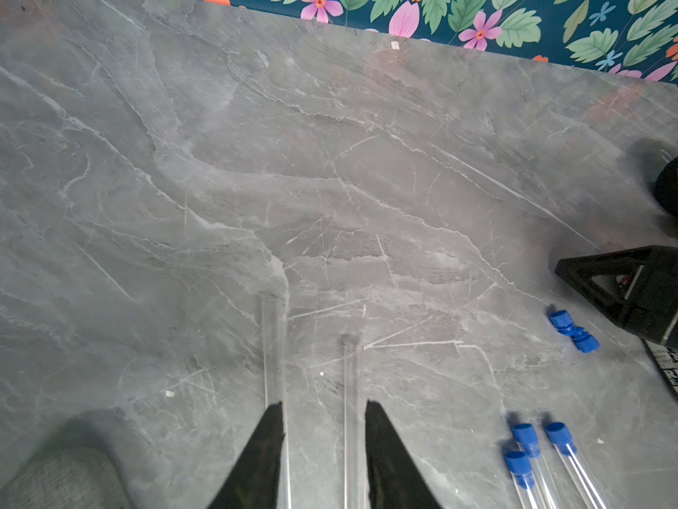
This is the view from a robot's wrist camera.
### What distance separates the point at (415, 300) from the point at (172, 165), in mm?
roughly 249 millimeters

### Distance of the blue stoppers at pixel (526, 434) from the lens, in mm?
roughly 232 millimeters

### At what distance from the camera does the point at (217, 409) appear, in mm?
roughly 197 millimeters

